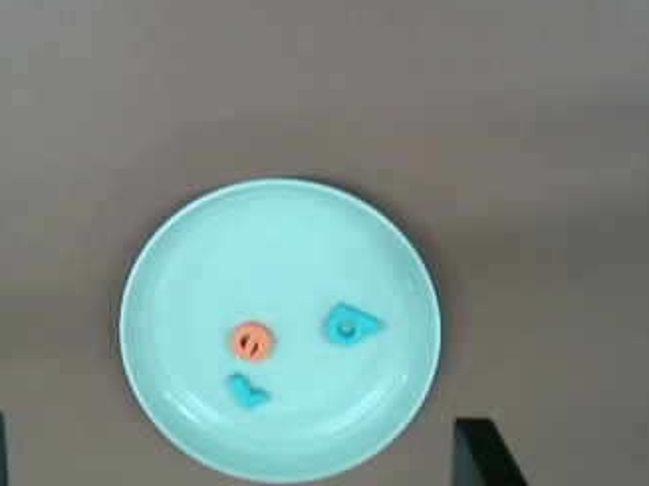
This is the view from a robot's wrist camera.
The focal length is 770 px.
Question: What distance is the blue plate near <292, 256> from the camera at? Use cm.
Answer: 48.5

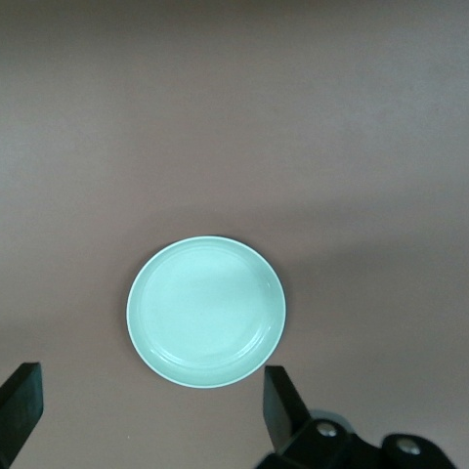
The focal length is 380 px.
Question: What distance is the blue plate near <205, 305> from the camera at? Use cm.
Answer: 48.8

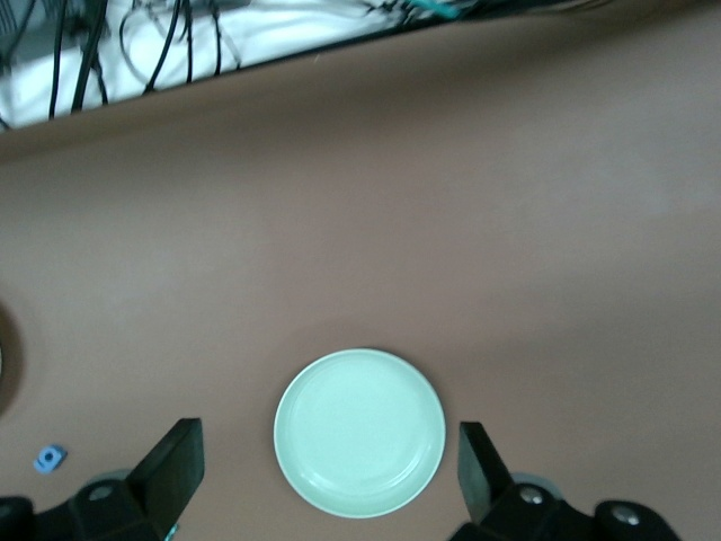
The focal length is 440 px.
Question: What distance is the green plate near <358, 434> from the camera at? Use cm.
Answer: 52.4

